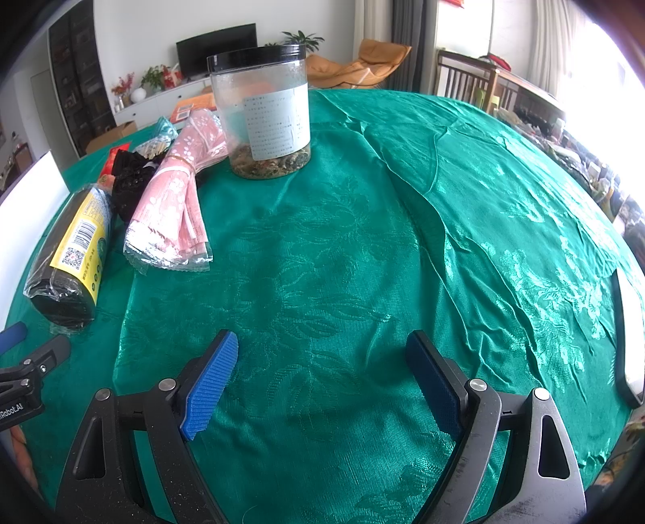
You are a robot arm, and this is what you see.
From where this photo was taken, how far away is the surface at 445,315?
approx. 12.2 centimeters

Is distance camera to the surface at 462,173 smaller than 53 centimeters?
yes

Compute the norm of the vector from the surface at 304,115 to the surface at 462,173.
approx. 17.1 centimeters

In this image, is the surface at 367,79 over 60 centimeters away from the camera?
yes

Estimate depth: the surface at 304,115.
approx. 18.6 centimeters

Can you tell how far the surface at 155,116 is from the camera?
approx. 192.3 centimeters

